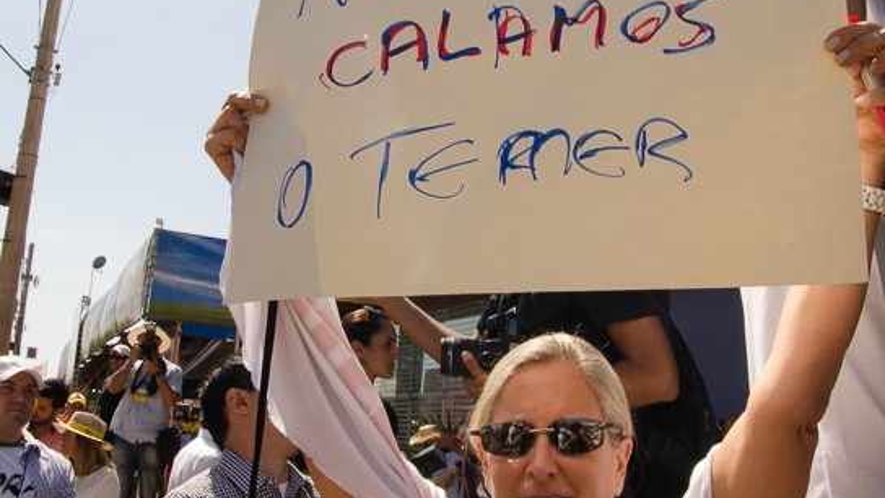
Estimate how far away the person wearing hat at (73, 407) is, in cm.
828.1
